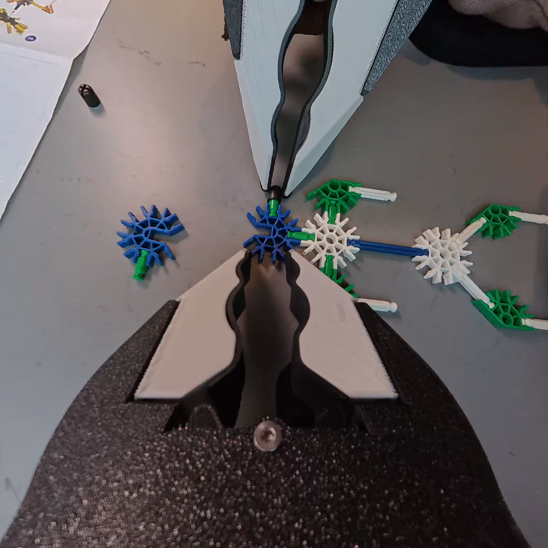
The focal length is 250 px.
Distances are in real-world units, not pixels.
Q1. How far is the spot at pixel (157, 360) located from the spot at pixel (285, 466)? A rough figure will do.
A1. 5cm.

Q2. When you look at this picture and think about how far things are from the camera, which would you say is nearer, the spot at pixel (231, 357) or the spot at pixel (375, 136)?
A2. The spot at pixel (231, 357).

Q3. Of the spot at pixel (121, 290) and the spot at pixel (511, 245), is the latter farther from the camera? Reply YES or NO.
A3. YES.

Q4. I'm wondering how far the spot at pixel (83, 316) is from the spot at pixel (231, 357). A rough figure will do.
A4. 11cm.

